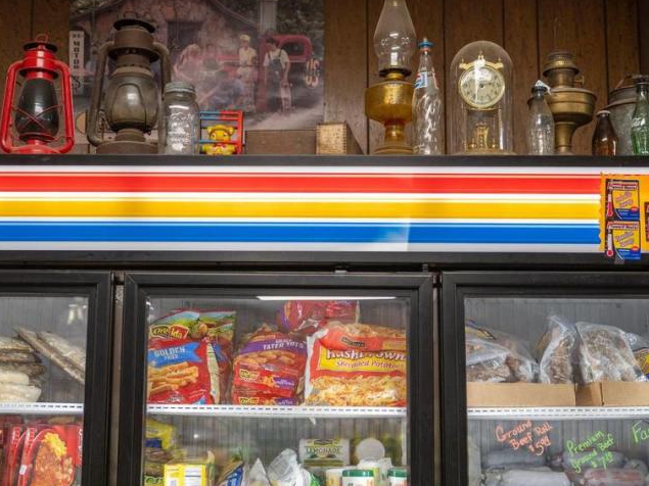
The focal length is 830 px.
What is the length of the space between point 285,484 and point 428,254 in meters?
0.86

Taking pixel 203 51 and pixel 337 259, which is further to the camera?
pixel 203 51

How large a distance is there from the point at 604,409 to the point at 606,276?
1.32 ft

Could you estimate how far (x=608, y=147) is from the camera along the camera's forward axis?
2.84 m

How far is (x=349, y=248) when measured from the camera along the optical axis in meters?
2.47

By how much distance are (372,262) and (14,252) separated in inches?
41.9

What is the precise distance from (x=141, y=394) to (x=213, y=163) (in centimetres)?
72

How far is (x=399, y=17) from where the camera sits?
2.86 meters

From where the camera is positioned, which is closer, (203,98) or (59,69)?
(59,69)

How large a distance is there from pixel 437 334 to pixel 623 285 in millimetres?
563

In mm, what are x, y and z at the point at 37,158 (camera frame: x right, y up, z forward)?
(-869, 256, 2490)

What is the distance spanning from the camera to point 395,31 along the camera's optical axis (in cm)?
285

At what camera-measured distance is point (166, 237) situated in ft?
8.07

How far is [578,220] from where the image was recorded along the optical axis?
2.51 metres

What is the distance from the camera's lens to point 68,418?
9.18ft

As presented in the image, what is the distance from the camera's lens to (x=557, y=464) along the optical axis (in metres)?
2.74

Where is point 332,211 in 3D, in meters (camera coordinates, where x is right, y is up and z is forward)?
(0.02, 0.09, 2.48)

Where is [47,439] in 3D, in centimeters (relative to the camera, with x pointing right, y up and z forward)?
(-89, -63, 262)

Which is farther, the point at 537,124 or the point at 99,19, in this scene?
the point at 99,19

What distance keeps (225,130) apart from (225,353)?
746 millimetres

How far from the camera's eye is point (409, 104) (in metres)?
2.77
